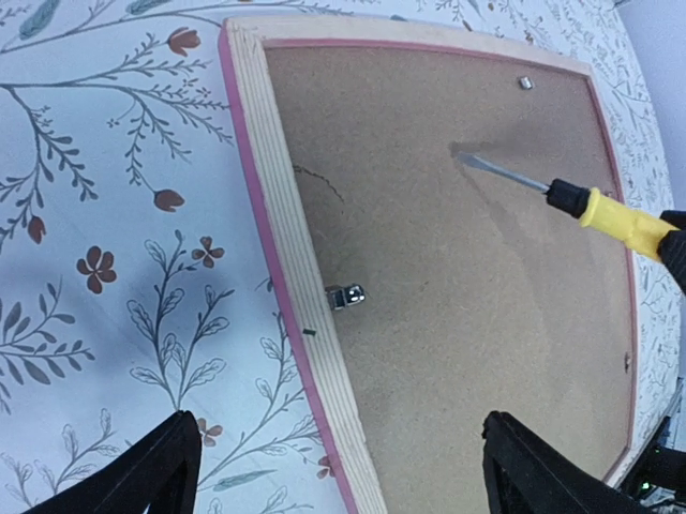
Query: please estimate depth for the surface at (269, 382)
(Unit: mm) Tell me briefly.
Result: Roughly 146 mm from the viewpoint.
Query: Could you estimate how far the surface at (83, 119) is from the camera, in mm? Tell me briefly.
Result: Somewhere near 117 mm.
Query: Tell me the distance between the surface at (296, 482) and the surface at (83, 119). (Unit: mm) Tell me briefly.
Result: Just about 186 mm.
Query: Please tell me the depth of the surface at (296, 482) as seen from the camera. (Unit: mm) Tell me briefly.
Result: Estimated at 148 mm.
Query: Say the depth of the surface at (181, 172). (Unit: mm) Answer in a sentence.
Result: It's 135 mm away.
